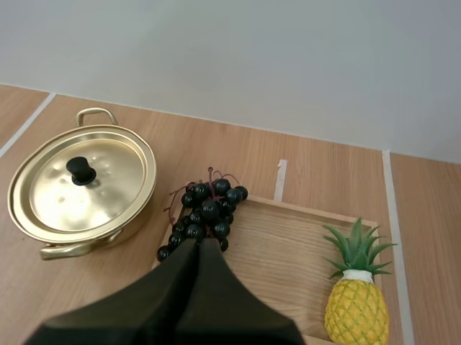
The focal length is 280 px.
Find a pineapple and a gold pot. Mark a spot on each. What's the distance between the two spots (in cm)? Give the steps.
Pineapple: at (356, 316), depth ≈ 26.0 cm
Gold pot: at (75, 193), depth ≈ 31.9 cm
Gap in the image plane ≈ 31.7 cm
Depth gap = 31.9 - 26.0 = 5.9 cm
Straight-line distance = sqrt(gap in the image plane^2 + depth gap^2) = sqrt(31.7^2 + 5.9^2) = 32.2 cm
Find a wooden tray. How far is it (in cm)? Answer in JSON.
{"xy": [276, 251], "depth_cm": 35.2}
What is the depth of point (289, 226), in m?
0.372
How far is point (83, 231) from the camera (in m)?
0.299
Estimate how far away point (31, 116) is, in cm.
49.6
